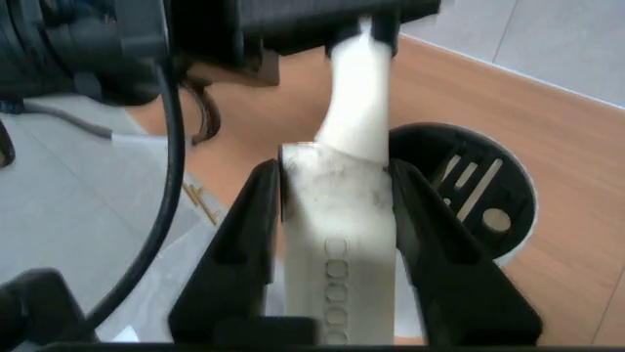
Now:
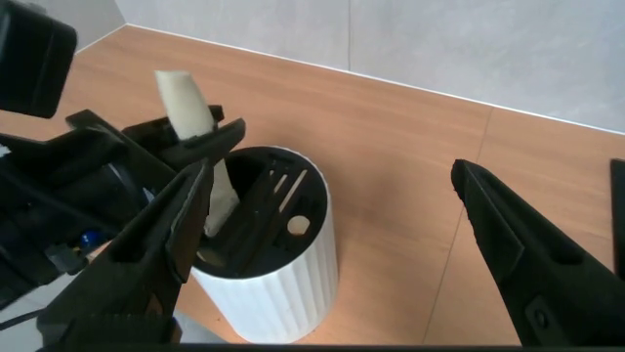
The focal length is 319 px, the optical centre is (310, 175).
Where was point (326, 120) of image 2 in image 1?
[461, 114]
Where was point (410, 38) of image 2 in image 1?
[593, 33]
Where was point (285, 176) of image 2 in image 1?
[474, 165]
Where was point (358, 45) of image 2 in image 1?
[517, 36]
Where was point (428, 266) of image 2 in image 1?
[582, 298]
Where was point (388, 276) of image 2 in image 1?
[529, 296]
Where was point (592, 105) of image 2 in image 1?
out of view
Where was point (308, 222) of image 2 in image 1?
[509, 221]
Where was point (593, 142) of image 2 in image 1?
out of view
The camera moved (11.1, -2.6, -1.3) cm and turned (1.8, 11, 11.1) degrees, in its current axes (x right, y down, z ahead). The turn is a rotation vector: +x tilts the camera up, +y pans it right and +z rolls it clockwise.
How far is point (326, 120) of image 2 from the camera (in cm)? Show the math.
Match in image 1: (461, 114)
Lens distortion: small
Corrected for the turn = (461, 114) rotated by (-1.8, -11, -11.1) degrees = (379, 108)
Disparity in x = 379 - 326 = 53 px
Pixels from centre = 379 - 310 = 69 px
Depth = (focal length * move right - pixels from centre * move ahead) / disparity = (319 * 11.1 - 69 * (-1.3)) / 53 = (3540.9 - (-89.7)) / 53 = 3630.6 / 53 = 68.5 cm
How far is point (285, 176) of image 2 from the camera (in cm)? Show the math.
Match in image 1: (474, 165)
Lens distortion: small
Corrected for the turn = (474, 165) rotated by (-1.8, -11, -11.1) degrees = (399, 152)
Disparity in x = 399 - 285 = 114 px
Pixels from centre = 399 - 310 = 89 px
Depth = (focal length * move right - pixels from centre * move ahead) / disparity = (319 * 11.1 - 89 * (-1.3)) / 114 = (3540.9 - (-115.7)) / 114 = 3656.6 / 114 = 32.1 cm
